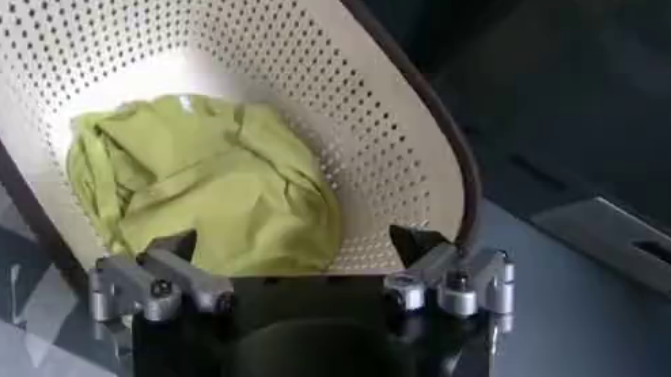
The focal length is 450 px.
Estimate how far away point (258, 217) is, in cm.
46.2
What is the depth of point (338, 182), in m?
0.497
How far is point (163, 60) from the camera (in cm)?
52.9
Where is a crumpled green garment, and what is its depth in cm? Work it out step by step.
Location: (203, 183)
Opposite edges: (68, 166), (337, 202)
Span in the image = √((337 - 68)² + (202 - 166)²) = 271 px
True span ≈ 28.6 cm
Distance = focal length × true span / span in the image = 450 × 28.6 / 271 = 47.5 cm
